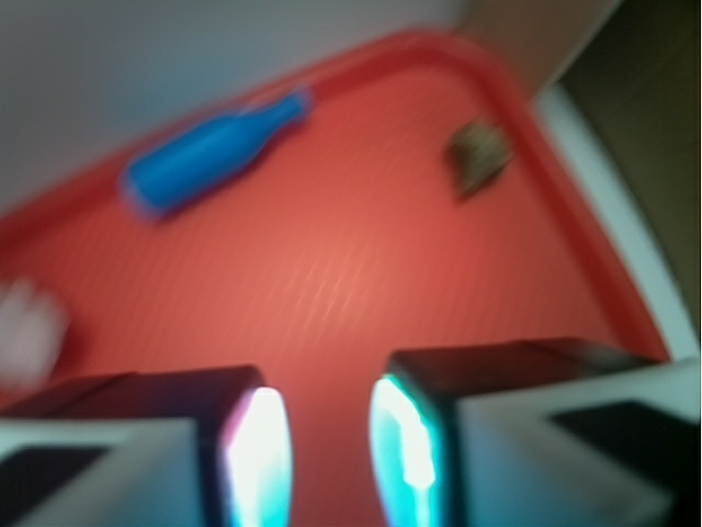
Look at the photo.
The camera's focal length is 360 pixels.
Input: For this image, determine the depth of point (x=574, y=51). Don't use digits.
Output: one hundred seventy-one millimetres
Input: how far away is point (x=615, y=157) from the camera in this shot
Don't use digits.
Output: two hundred thirteen millimetres
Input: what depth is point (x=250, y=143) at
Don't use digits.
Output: two hundred millimetres
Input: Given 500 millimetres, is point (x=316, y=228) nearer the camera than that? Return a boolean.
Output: true
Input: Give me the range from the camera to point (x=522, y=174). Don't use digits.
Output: two hundred sixteen millimetres
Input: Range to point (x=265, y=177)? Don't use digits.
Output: two hundred seventeen millimetres
